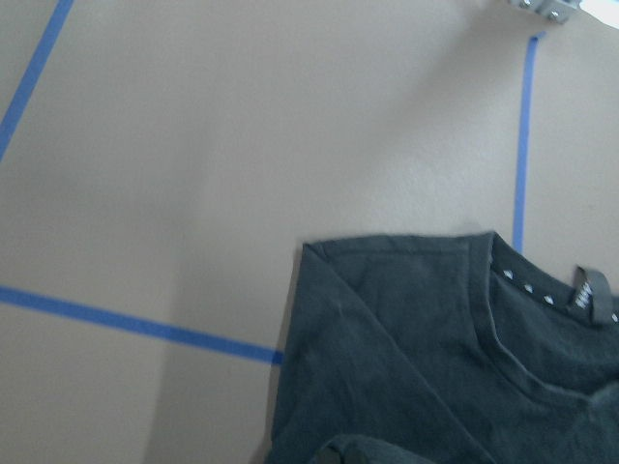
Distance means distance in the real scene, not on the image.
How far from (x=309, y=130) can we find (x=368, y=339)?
16.8 centimetres

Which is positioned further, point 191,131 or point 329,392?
point 191,131

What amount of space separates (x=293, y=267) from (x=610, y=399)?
0.889 feet

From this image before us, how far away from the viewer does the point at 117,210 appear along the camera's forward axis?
1.026 ft

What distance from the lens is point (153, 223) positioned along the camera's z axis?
1.036 ft

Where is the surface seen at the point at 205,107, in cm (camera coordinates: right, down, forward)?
(-8.0, -9.8, 34.6)

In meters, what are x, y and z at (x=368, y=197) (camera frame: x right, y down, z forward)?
(0.047, -0.030, 0.359)

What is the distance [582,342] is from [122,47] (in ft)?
1.419

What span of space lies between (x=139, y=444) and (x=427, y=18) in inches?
16.42

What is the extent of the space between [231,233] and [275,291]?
53mm

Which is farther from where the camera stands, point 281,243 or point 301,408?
point 281,243

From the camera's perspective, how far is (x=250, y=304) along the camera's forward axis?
0.317 metres

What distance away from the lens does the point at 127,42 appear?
1.131 ft

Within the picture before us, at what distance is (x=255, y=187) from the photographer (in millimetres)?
339

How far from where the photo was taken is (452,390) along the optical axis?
1.071ft

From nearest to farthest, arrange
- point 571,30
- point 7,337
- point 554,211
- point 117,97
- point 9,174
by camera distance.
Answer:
1. point 7,337
2. point 9,174
3. point 117,97
4. point 554,211
5. point 571,30

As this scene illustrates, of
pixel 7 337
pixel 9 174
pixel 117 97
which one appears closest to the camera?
pixel 7 337

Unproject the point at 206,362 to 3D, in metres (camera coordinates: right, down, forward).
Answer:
(-0.069, 0.086, 0.301)

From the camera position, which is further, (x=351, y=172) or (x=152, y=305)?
(x=351, y=172)

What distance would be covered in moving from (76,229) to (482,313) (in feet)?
0.981

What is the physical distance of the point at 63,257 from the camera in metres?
0.298

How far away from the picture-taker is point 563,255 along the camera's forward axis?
38.7 centimetres

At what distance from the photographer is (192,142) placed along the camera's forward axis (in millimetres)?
337
